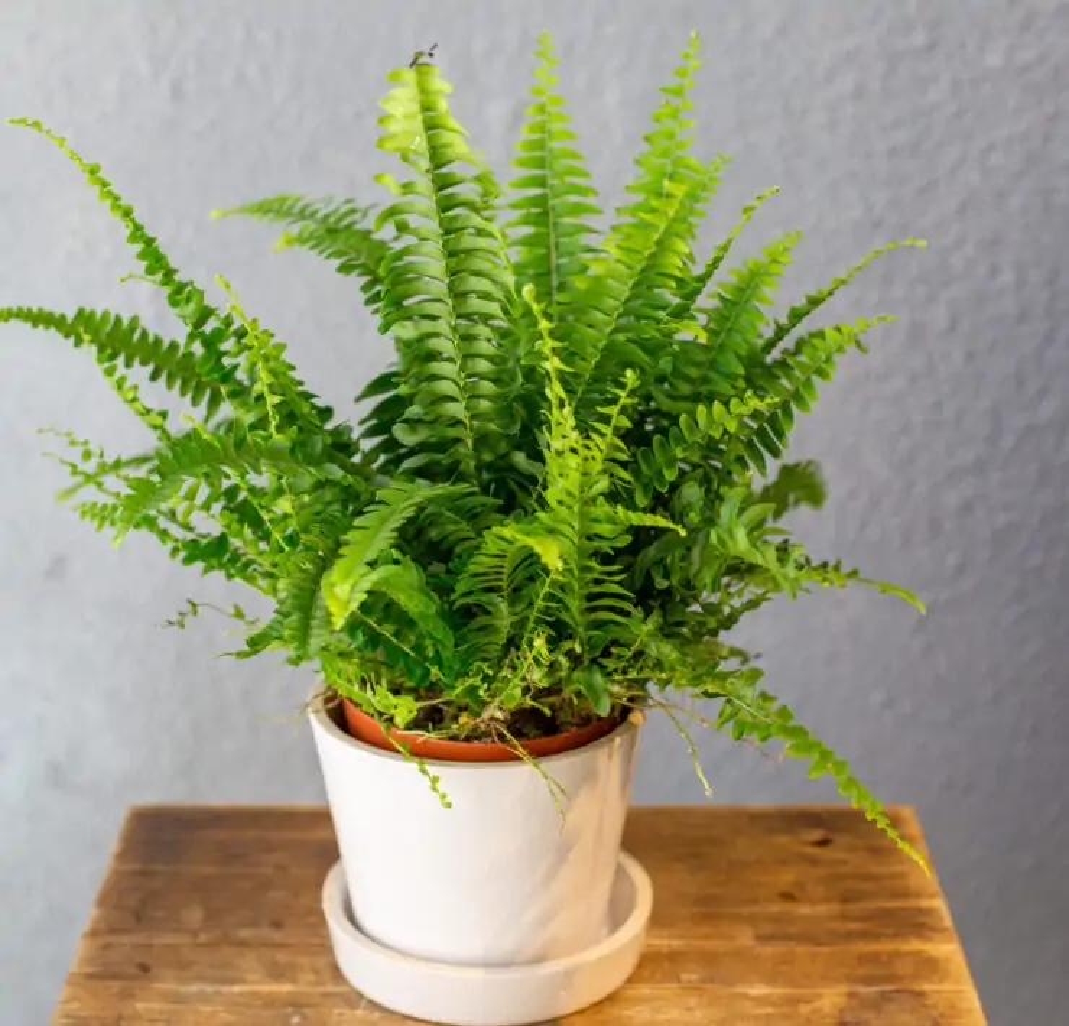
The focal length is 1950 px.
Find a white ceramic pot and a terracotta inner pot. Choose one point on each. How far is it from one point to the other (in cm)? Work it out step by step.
White ceramic pot: pixel (480, 847), depth ~ 86.8 cm
Terracotta inner pot: pixel (470, 747), depth ~ 86.2 cm
Offset in the image plane ~ 4.5 cm
Depth offset = 86.8 - 86.2 = 0.6 cm
Straight-line distance = sqrt(offset in the image plane**2 + depth offset**2) = sqrt(4.5**2 + 0.6**2) = 4.5 cm
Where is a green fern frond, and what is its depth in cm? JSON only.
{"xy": [442, 278], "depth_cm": 82.6}
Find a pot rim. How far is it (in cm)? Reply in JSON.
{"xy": [454, 765], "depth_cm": 85.5}
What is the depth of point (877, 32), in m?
1.146
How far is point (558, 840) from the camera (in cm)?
87.8
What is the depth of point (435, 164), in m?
0.798
